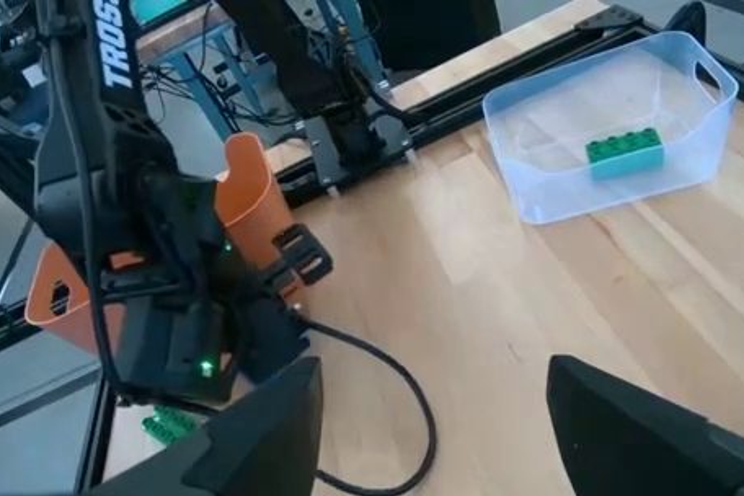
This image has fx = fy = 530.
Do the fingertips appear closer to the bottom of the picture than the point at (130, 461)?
No.
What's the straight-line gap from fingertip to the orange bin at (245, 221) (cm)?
Approximately 40.1 cm.
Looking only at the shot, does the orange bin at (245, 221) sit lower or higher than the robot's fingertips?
The orange bin at (245, 221) is higher in the shot.
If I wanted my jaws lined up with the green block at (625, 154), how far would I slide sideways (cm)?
19.1 cm right to line up with the green block at (625, 154).
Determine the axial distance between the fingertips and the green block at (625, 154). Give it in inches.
14.0 in from the fingertips.
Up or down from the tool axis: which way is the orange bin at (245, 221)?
In the gripper frame, pointing straight at the orange bin at (245, 221) requires the gripper to move down.
